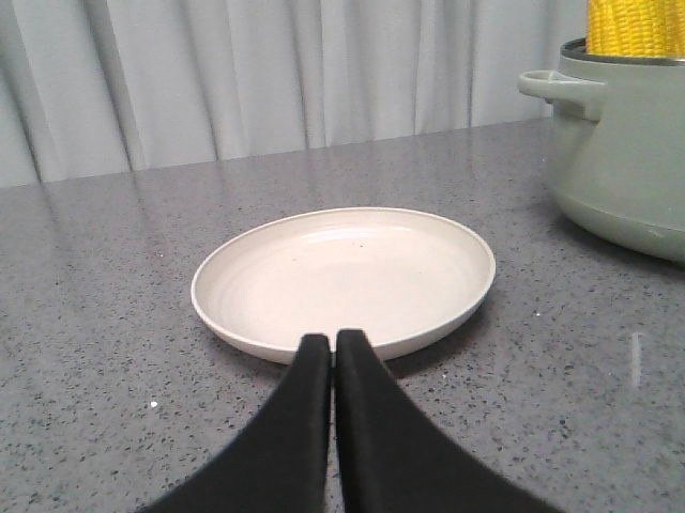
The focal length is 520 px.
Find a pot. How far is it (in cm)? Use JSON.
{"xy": [617, 152], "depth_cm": 33.3}
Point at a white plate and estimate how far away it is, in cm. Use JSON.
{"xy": [400, 275], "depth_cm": 35.6}
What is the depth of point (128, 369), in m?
0.299
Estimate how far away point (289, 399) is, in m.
0.086
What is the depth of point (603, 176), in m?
0.346
